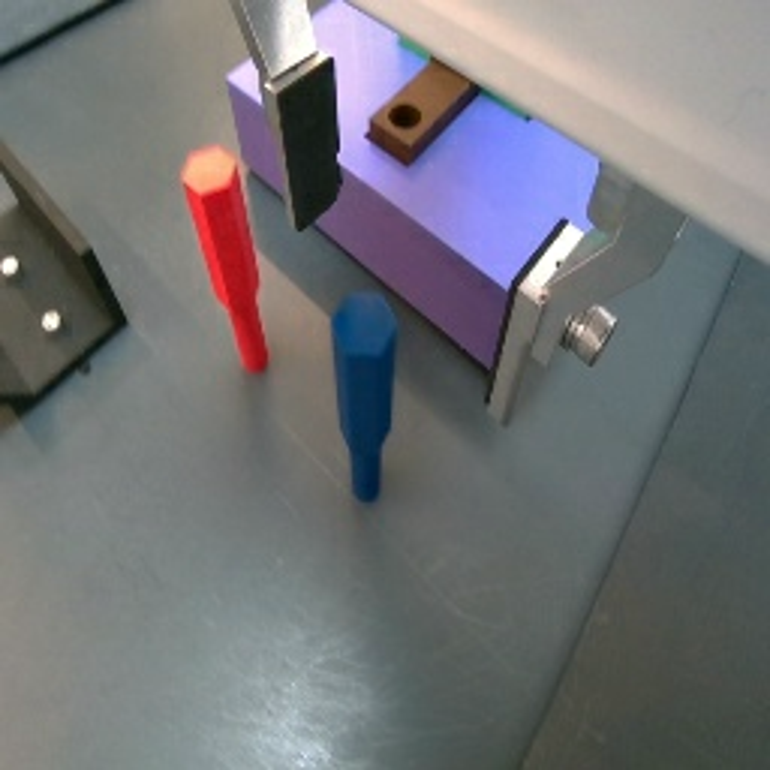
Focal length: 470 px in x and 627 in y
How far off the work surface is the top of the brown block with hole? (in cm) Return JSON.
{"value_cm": 6.4}

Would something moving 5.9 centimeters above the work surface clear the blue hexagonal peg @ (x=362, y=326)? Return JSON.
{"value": false}

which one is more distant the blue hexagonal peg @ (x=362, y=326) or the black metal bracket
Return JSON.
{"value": "black metal bracket"}

